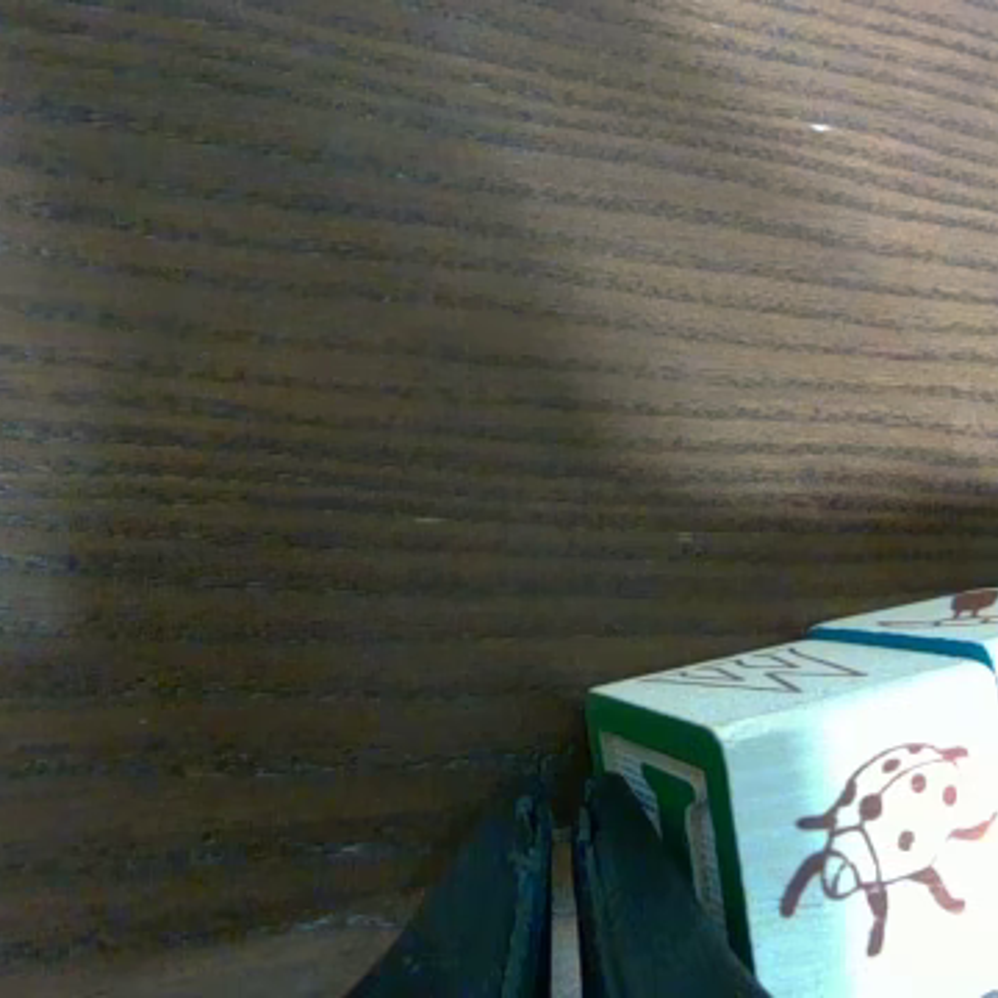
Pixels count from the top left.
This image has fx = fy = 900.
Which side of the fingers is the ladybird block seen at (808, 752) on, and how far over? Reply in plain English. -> For the fingers to line up with the ladybird block seen at (808, 752), the hand should shift 2.0 centimetres right.
